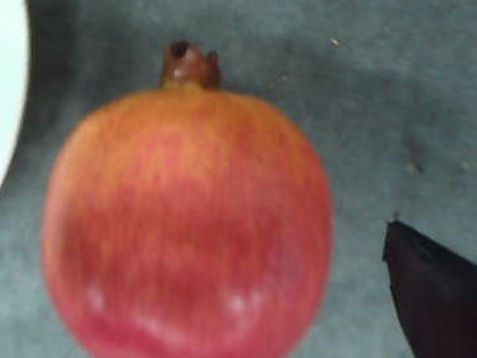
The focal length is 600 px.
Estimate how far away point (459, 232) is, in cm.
18.6
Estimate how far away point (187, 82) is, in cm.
15.3
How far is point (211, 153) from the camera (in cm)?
13.2
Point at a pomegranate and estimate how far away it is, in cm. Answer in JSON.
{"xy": [187, 224], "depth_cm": 12.7}
